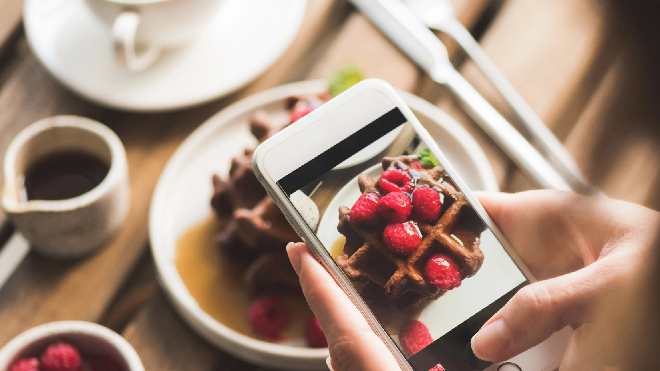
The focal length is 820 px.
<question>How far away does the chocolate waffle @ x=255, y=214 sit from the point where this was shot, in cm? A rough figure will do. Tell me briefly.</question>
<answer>About 40 cm from the camera.</answer>
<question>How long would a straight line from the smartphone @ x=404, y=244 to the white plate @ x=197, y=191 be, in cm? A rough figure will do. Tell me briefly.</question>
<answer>Roughly 15 cm.</answer>
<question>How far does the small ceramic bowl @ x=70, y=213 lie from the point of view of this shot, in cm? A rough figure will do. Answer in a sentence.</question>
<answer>It's about 39 cm away.</answer>
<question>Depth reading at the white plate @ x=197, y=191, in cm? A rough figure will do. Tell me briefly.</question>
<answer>Depth: 45 cm.</answer>
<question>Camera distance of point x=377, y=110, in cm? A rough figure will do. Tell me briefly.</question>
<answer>37 cm.</answer>
